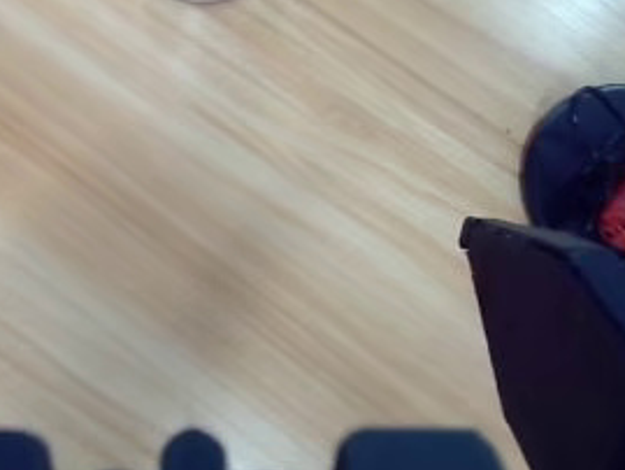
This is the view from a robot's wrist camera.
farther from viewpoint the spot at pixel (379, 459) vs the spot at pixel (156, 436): the spot at pixel (156, 436)
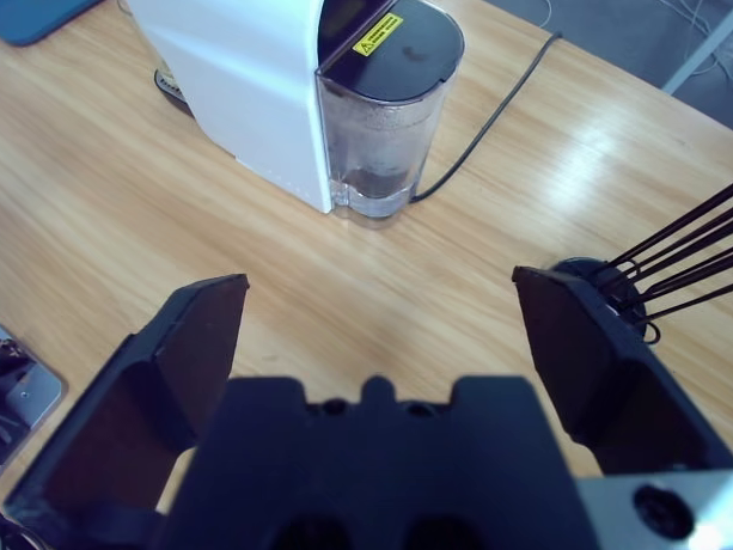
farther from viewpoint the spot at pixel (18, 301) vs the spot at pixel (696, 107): the spot at pixel (696, 107)
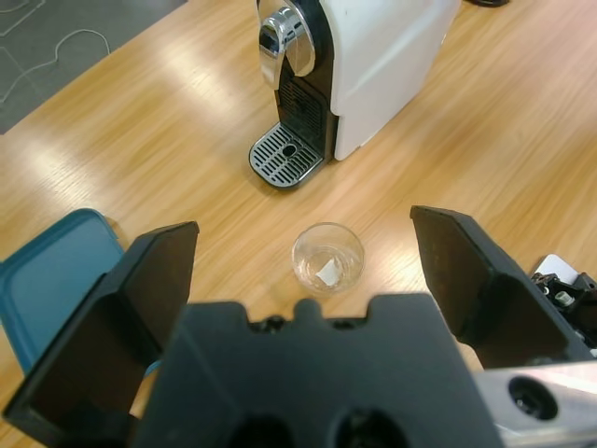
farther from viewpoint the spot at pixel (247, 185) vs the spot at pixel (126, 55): the spot at pixel (126, 55)
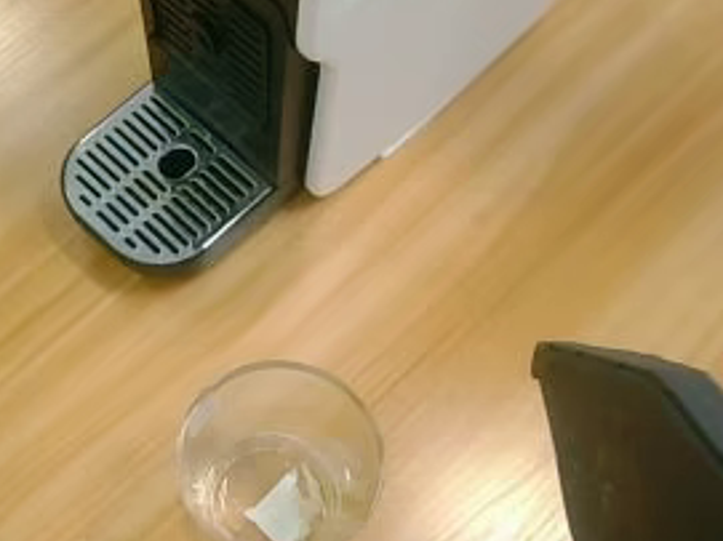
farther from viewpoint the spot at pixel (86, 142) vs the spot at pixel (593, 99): the spot at pixel (593, 99)
